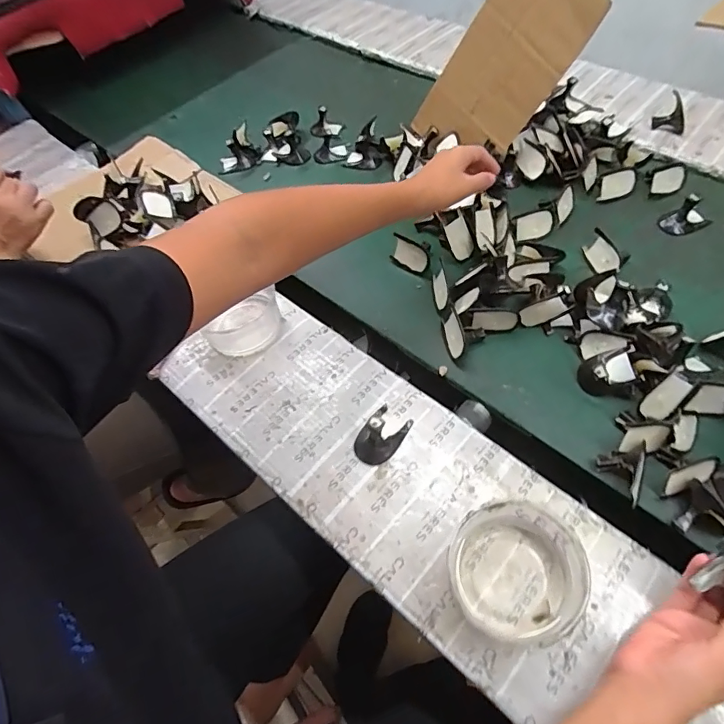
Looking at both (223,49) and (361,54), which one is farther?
(223,49)

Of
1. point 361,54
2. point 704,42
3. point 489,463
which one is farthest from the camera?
point 704,42

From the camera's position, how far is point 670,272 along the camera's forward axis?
0.627m

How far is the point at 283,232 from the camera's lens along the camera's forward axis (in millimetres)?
423

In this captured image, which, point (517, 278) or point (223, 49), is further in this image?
point (223, 49)

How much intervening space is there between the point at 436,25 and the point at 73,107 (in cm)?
86.5

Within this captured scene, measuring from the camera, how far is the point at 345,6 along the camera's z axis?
47.51 inches

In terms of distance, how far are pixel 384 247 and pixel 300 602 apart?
520 millimetres

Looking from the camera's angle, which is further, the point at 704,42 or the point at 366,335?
the point at 704,42

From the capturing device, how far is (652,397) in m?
0.496

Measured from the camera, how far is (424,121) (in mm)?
775

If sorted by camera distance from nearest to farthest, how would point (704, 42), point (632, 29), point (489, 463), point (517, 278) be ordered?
point (489, 463) → point (517, 278) → point (704, 42) → point (632, 29)

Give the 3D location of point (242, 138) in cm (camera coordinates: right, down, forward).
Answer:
(-22.1, -42.0, 91.2)

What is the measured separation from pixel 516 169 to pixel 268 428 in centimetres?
58.6

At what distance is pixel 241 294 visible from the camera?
0.406 meters

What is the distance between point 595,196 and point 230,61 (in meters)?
1.006

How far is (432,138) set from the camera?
77.7 centimetres

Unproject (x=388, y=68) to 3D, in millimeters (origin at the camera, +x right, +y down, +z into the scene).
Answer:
(64, -651, 1054)

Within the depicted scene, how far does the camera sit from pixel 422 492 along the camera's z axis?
19.33 inches

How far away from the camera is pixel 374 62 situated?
1.073 m

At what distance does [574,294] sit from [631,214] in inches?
9.00

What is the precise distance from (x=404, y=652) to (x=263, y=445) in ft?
2.736

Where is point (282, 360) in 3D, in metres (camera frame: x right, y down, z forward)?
(-0.102, 0.000, 0.623)
